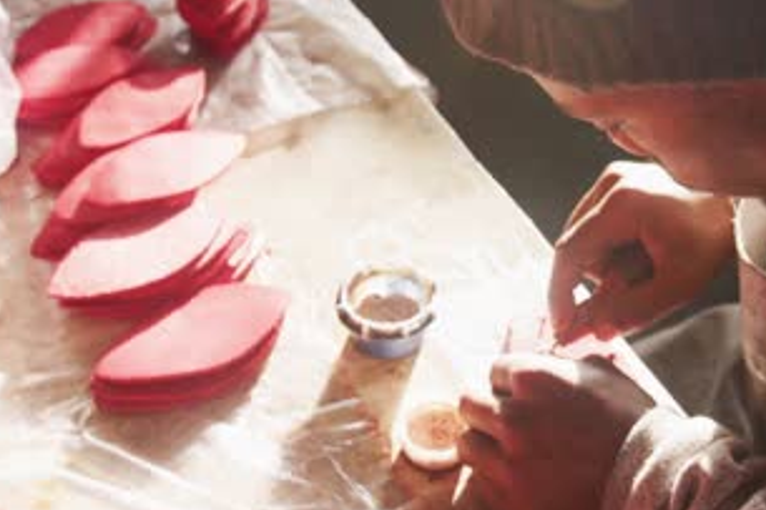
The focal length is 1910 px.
Prompt: Determine whether the small glass jar or the spot at pixel (526, 13) is closer to the camera.
Response: The closer one is the spot at pixel (526, 13).

Prompt: Could you estimate how far the pink oval craft piece near (197, 337) is from the camera?
Response: That's 110.0 cm.

Prompt: What's the depth to the spot at pixel (734, 3)?
Response: Looks like 80.3 cm.

Prompt: Is the spot at pixel (21, 370) in excess of 50 cm from the lens?
Response: Yes

